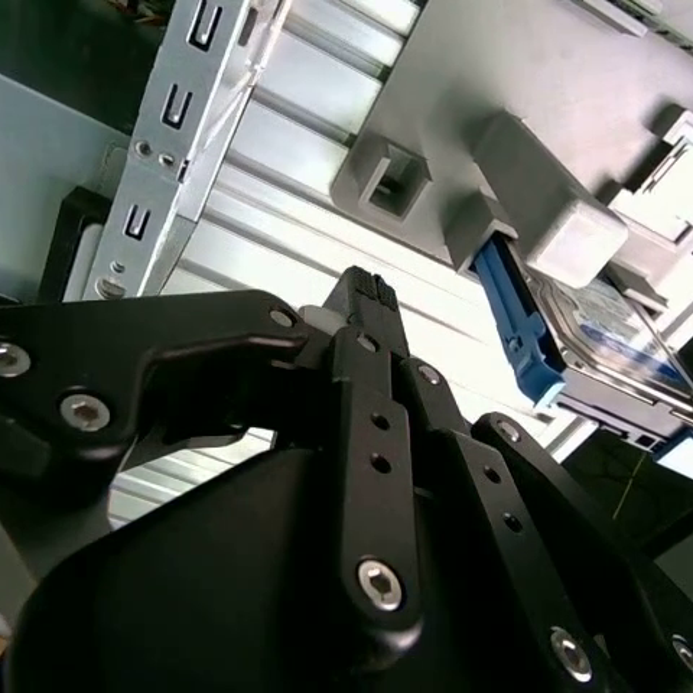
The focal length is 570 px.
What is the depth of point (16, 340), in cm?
7.7
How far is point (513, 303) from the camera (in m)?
0.266
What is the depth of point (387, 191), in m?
0.319
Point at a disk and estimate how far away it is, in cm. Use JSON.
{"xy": [618, 360], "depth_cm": 24.7}
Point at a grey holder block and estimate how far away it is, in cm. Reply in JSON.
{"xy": [517, 117], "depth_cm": 31.0}
